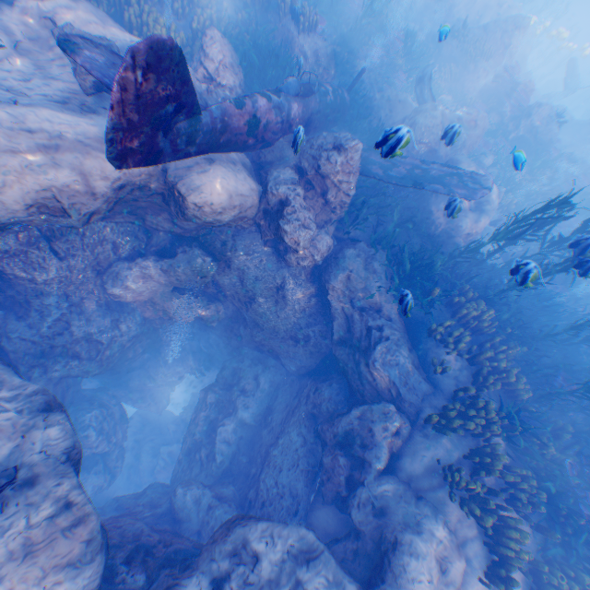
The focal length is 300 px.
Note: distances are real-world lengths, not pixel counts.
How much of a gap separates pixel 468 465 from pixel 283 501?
480 cm

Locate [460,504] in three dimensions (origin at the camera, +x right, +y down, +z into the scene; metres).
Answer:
(3.58, 4.53, 6.38)

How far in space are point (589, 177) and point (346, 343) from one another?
2217cm

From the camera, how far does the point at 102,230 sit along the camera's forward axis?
791cm

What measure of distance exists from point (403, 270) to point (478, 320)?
8.77 ft

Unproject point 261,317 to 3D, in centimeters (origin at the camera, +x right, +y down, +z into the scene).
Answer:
(-115, 77, 1005)

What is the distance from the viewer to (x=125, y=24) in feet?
28.1

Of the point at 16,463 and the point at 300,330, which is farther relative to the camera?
the point at 300,330

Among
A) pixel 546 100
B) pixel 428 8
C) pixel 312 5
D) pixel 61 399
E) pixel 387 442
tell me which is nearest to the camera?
pixel 387 442

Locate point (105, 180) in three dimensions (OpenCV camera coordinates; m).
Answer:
(-3.93, -2.38, 6.12)

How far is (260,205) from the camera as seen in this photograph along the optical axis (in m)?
7.80

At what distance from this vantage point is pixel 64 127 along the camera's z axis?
5719 millimetres

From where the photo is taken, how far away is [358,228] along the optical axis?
9867 millimetres

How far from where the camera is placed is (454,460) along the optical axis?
6977 millimetres

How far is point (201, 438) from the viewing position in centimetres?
1079

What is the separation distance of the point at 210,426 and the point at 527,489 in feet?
31.8

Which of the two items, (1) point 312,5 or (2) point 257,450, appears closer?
(2) point 257,450

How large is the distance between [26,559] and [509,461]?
10168 millimetres

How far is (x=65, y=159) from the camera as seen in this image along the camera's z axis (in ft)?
18.6

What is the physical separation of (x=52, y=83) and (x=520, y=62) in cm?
3238

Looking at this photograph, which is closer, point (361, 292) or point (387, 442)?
point (387, 442)

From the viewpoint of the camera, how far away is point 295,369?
11195 mm

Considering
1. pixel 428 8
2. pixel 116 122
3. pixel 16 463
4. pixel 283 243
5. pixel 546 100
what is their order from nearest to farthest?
1. pixel 116 122
2. pixel 16 463
3. pixel 283 243
4. pixel 428 8
5. pixel 546 100
